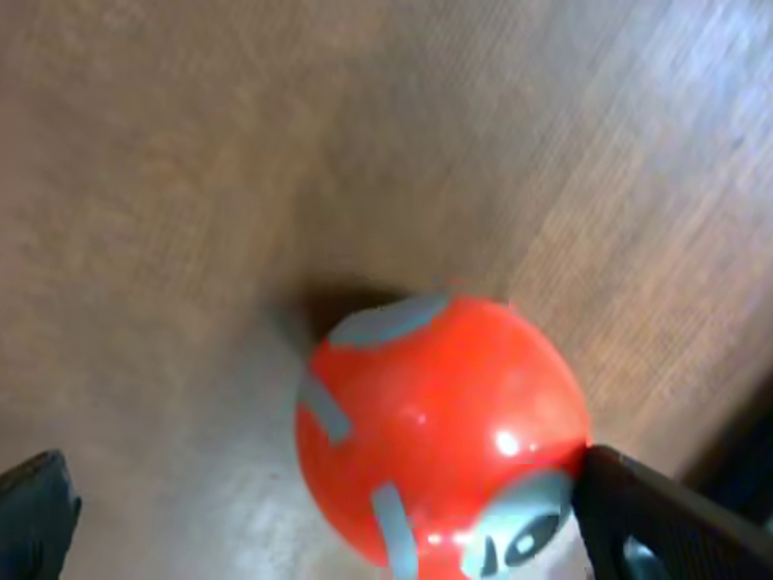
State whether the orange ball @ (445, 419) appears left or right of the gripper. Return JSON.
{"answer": "right"}
